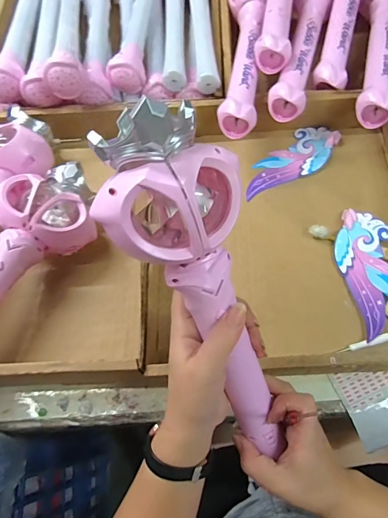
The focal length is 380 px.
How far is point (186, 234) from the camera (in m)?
0.27
